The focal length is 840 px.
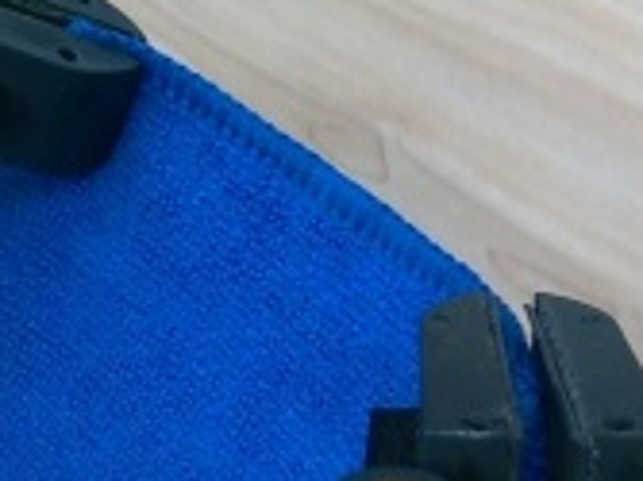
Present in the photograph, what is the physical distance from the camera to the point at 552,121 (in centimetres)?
23.2

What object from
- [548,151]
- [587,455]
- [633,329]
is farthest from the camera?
[548,151]

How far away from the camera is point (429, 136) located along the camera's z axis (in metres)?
0.237

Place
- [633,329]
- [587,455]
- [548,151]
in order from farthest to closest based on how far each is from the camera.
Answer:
[548,151] > [633,329] > [587,455]

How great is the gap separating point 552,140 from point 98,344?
0.451 feet

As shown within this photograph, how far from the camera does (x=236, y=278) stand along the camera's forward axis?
0.129 meters

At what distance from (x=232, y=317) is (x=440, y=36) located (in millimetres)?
161

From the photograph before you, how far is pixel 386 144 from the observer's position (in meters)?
0.239

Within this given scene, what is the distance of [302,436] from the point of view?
10.8cm

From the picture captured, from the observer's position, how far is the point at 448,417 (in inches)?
2.88

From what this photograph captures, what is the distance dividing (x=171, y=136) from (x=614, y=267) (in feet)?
0.370

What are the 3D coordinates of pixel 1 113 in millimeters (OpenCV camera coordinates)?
(-49, -19, 140)

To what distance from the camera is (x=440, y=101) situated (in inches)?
9.65

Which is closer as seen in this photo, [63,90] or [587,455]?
[587,455]

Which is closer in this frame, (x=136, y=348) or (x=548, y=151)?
(x=136, y=348)

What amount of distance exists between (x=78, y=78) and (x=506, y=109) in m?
0.135

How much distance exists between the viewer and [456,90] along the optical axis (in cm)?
24.7

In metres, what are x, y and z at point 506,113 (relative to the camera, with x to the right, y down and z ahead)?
(0.053, -0.036, 0.237)

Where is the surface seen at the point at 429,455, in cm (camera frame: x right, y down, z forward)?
(0.9, 1.9, 7.1)

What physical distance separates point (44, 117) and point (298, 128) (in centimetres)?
11.5

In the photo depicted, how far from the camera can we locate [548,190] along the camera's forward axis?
217mm

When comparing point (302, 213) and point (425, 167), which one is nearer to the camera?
point (302, 213)

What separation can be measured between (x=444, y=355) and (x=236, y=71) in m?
0.200
